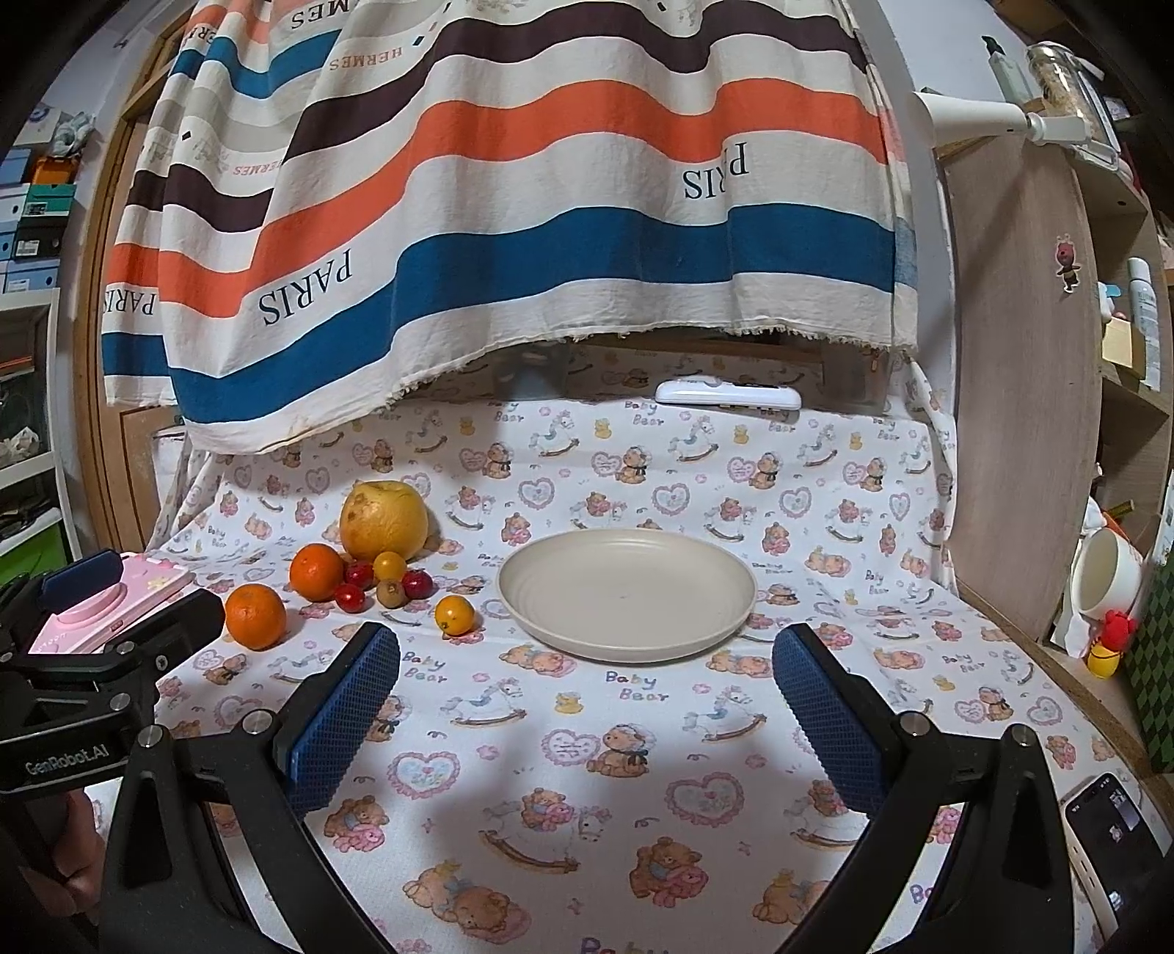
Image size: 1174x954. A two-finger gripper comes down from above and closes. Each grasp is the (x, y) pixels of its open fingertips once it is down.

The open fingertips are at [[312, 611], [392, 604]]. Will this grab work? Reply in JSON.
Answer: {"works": false, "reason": "blocked"}

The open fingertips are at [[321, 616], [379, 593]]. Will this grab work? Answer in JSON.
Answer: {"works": true}

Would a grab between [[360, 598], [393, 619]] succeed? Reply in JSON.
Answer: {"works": false, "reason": "slips"}

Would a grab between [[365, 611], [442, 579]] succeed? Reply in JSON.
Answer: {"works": true}

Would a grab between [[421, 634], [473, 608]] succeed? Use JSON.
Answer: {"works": true}

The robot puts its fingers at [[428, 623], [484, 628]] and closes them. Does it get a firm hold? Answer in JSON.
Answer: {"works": true}

